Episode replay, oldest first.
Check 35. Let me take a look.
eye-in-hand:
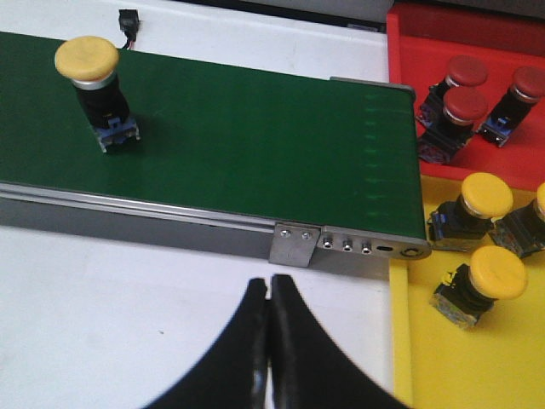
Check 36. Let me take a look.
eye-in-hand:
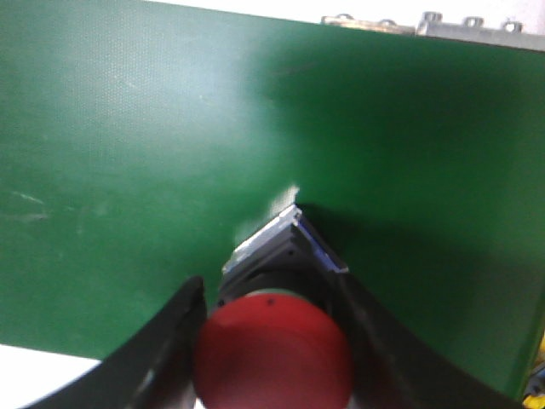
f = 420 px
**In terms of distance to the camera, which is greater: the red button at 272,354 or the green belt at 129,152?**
green belt

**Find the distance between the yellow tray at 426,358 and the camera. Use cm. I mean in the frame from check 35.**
32.1

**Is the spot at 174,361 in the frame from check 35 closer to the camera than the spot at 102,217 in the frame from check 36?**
no

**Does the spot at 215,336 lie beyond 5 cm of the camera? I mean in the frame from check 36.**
yes

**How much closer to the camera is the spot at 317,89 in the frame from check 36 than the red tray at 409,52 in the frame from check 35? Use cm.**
36.0

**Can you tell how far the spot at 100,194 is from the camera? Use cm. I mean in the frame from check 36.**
16.7

